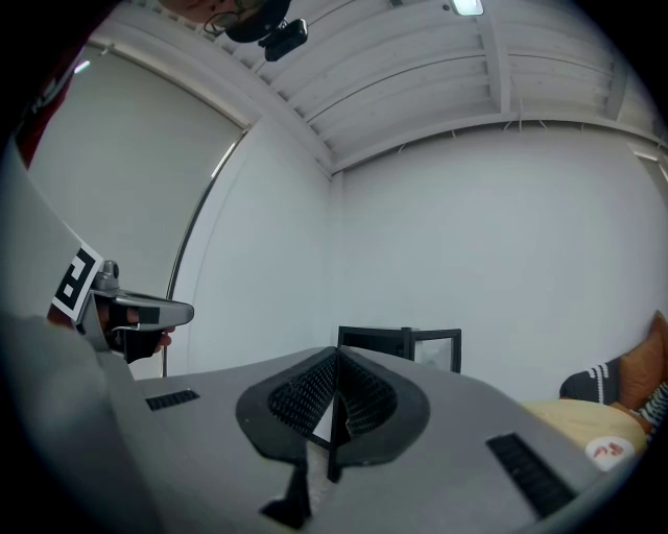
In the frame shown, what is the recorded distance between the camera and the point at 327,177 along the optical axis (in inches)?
75.42

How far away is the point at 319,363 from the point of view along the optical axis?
84 millimetres

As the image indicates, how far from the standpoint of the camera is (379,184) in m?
1.587

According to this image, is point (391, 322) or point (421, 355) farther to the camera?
point (391, 322)

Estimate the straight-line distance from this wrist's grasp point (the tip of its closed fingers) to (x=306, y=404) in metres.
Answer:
0.043

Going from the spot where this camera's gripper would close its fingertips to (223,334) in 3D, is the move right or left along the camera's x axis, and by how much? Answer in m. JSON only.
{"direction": "left", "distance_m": 0.626}

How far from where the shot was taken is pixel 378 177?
1622mm

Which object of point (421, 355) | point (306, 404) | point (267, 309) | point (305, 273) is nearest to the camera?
point (306, 404)

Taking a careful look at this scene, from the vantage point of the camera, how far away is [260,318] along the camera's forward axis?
37.42 inches

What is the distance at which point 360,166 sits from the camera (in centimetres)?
183.7

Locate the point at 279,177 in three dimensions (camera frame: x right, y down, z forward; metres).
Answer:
(-0.503, -0.803, 1.226)

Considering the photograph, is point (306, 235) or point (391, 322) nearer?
point (391, 322)

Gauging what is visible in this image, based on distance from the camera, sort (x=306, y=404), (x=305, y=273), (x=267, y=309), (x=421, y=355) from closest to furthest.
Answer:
(x=306, y=404) < (x=421, y=355) < (x=267, y=309) < (x=305, y=273)

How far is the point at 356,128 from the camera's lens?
4.914ft

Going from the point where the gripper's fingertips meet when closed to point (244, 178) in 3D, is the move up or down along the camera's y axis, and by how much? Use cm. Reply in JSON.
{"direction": "up", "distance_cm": 70.1}

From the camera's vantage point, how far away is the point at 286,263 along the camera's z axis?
1210 mm

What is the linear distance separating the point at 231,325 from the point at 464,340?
1.466 metres

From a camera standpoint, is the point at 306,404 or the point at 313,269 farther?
the point at 313,269

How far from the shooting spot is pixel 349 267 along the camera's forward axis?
1.483m

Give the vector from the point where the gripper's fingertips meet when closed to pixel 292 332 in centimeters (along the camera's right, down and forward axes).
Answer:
(-33.2, 44.0, 104.4)

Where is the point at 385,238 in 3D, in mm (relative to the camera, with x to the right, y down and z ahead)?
(443, -275, 1365)

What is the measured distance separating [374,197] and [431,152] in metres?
0.839

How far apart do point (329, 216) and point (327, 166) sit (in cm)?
73.2

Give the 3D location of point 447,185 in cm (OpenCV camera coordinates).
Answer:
(100.9, -76.4, 115.8)

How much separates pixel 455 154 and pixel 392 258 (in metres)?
1.305

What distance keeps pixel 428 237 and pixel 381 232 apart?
0.423 metres

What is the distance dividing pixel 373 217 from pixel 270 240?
0.989 meters
